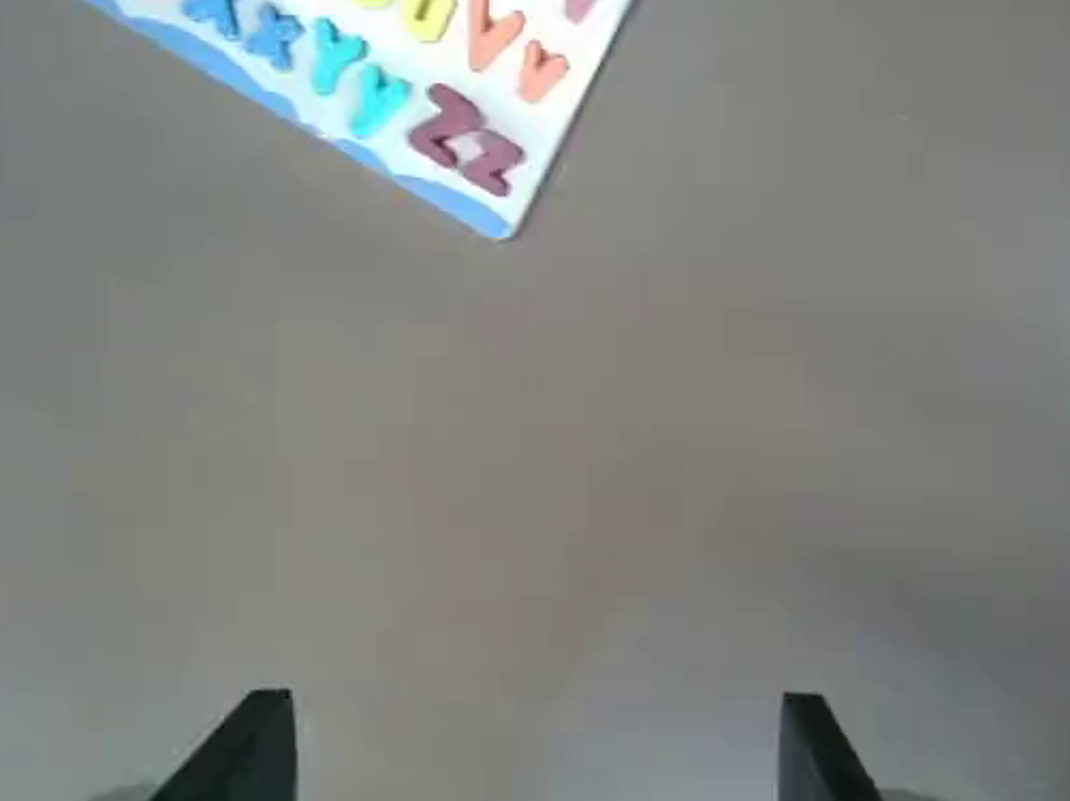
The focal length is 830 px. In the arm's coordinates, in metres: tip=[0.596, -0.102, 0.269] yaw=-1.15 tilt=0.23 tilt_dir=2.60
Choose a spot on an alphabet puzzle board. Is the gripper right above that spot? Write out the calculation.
Alphabet puzzle board: pixel (349, 20)
Spot straight below the gripper: (679, 403)
Gap right in the image ≈ -0.158 m
Gap up in the image ≈ 0.183 m
Image right, in the arm's axes = (cos(yaw), sin(yaw)) = (cos(-1.15), sin(-1.15)) = (0.408, -0.913)
Image up, in the arm's axes = (-sin(yaw), cos(yaw)) = (0.913, 0.408)
Move = gap right · image right + gap up · image up = -0.158 · (0.408, -0.913) + 0.183 · (0.913, 0.408) = (0.103, 0.219) m
Target = tip + move = (0.596, -0.102) + (0.103, 0.219) = (0.699, 0.117) m
Distance to move = √(0.103² + 0.219²) = 0.242 m
Lined up (within 0.02 m)? 0.242 ≥ 0.02, so no
